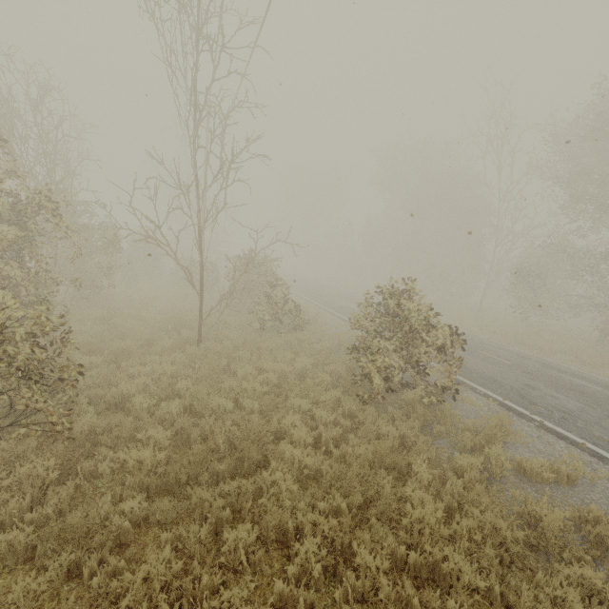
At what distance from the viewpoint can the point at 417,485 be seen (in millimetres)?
5191

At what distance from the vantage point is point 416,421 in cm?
695

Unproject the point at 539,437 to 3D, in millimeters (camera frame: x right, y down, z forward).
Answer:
(5774, 3268, 7496)

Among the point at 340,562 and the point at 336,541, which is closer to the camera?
the point at 340,562

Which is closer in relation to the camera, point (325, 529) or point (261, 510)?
point (325, 529)

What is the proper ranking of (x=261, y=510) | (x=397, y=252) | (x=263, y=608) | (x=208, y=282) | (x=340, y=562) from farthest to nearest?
(x=397, y=252), (x=208, y=282), (x=261, y=510), (x=340, y=562), (x=263, y=608)

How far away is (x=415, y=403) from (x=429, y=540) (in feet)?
13.3

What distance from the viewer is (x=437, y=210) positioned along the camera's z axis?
29.7 metres

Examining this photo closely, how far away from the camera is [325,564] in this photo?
3.79 metres

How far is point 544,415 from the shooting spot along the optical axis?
328 inches

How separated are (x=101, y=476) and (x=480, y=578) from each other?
562 cm

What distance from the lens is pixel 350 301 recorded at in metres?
23.8

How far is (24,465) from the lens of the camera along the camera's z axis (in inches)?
175

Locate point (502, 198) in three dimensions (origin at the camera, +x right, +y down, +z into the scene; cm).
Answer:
(1490, -797, 2288)

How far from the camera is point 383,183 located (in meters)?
34.6

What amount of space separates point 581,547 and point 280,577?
413 centimetres

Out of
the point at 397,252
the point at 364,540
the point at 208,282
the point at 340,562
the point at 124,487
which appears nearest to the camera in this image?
the point at 340,562

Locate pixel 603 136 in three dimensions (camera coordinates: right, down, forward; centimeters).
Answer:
(1586, -890, 1614)

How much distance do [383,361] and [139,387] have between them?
5845mm

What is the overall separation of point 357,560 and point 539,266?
21604 millimetres

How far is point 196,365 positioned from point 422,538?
21.4 ft

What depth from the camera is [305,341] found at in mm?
11898

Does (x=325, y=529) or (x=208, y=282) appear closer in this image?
(x=325, y=529)
